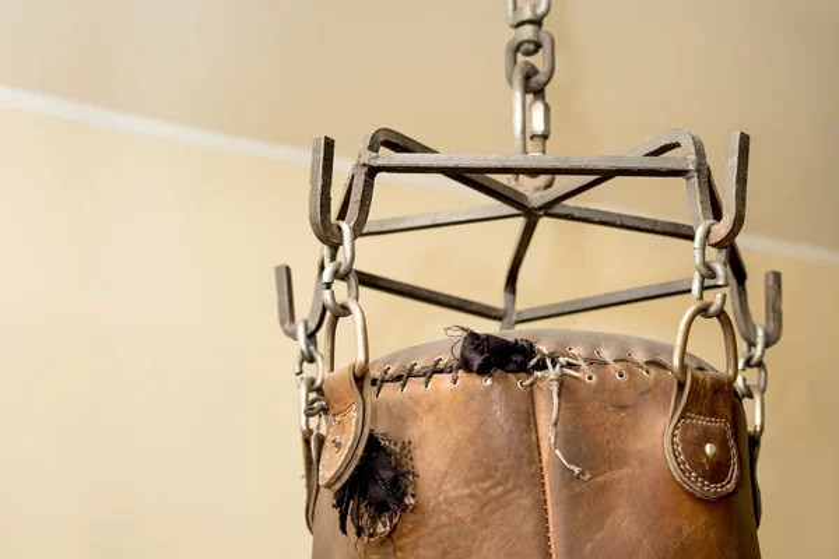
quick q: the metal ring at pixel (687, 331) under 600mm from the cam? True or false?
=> False.
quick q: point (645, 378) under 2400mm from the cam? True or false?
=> True.
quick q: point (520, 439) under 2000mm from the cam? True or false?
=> True.
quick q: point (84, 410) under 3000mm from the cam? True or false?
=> True.
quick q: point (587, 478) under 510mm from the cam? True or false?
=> False.
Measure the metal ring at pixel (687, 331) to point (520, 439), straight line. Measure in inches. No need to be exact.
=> 6
